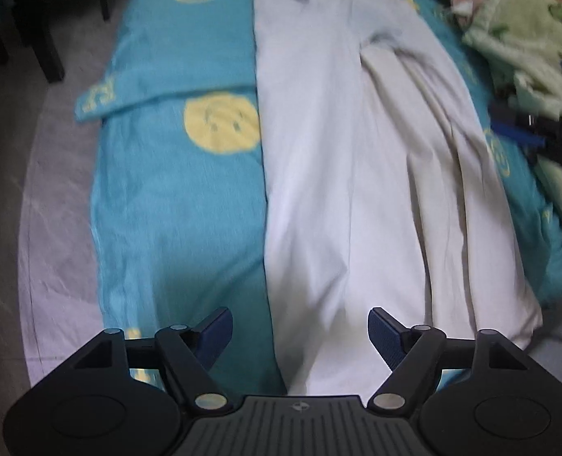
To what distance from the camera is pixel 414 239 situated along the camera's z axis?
0.267 metres

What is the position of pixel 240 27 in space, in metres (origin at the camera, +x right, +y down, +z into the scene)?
(-0.050, -0.233, 0.296)

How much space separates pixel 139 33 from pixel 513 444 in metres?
0.435

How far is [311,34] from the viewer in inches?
11.31

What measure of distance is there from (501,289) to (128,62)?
48.9cm

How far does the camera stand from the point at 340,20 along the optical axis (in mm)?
304

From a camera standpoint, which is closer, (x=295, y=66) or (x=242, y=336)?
(x=242, y=336)

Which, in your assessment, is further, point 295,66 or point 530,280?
point 530,280

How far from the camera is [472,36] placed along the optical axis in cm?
41.8

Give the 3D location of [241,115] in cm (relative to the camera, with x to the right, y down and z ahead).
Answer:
(-3.6, -10.1, 25.9)

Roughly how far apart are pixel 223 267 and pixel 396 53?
0.336 m

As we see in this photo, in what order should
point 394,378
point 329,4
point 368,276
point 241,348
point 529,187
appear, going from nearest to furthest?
point 394,378 → point 241,348 → point 368,276 → point 329,4 → point 529,187

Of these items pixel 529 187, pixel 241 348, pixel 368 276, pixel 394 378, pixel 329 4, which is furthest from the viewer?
pixel 529 187

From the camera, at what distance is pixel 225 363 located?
20.4 cm

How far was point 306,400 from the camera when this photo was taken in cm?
6.0

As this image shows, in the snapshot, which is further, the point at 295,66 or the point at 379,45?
the point at 379,45

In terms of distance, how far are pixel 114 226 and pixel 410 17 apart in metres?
0.506

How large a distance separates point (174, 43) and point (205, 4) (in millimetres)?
88

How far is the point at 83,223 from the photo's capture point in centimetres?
58.0

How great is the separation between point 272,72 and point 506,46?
455mm

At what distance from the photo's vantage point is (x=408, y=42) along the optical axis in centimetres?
33.9

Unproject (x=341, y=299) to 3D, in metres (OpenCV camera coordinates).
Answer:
(0.047, 0.056, 0.231)

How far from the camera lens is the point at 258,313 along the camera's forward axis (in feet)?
0.719
